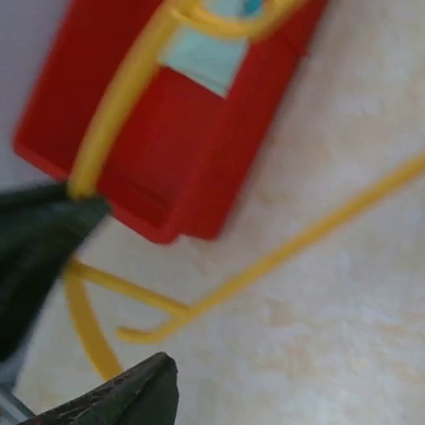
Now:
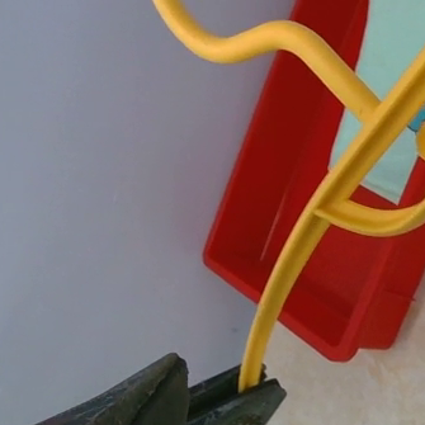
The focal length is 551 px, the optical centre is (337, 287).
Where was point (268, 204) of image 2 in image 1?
[89, 95]
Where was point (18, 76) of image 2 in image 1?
out of view
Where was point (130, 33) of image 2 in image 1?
out of view
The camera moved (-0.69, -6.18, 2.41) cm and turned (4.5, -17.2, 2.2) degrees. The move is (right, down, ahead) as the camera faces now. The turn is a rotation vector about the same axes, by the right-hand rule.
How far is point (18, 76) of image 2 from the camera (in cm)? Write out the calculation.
In image 1: out of view, so can't triangulate
Depth by eye ~ 51.4 cm
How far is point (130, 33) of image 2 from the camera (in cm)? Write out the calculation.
In image 1: out of view, so can't triangulate
Depth by eye ~ 56.6 cm
